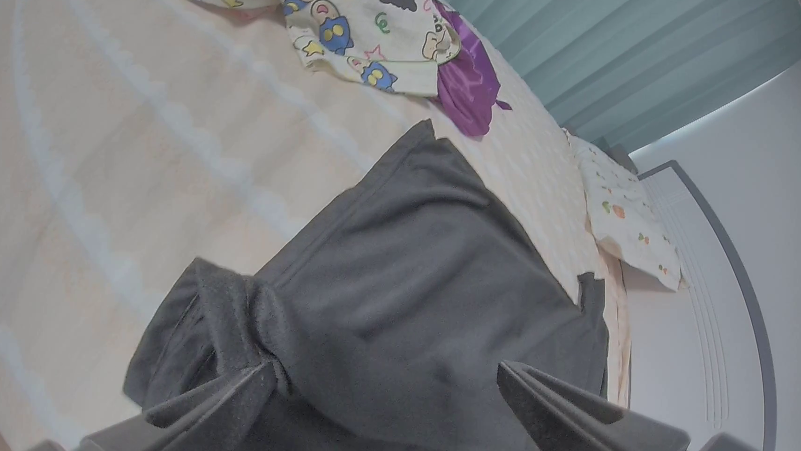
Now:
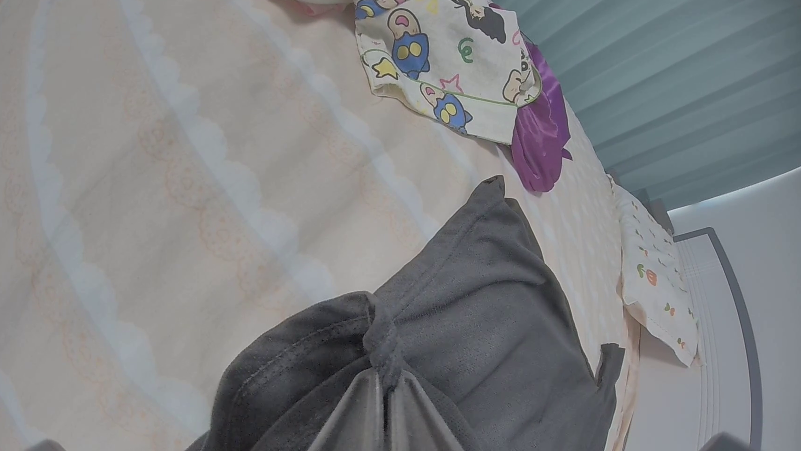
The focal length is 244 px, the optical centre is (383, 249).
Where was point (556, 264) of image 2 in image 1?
[506, 197]
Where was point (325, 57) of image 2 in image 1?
[263, 47]
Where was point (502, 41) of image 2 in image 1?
[413, 10]
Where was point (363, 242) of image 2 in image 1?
[307, 174]
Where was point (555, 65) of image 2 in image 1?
[494, 33]
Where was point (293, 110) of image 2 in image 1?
[240, 88]
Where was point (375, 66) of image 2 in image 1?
[305, 49]
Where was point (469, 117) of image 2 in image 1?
[395, 78]
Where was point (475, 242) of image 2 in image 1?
[411, 171]
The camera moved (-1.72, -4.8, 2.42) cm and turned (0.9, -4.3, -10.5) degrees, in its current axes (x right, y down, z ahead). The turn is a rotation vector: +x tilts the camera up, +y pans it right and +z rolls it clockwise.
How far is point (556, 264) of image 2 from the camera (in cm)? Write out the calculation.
In image 1: (506, 197)
Lens distortion: too large to triangulate
Depth by eye ~ 24.9 cm
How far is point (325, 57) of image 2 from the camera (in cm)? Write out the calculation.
In image 1: (263, 47)
Lens distortion: too large to triangulate
Depth by eye ~ 14.0 cm
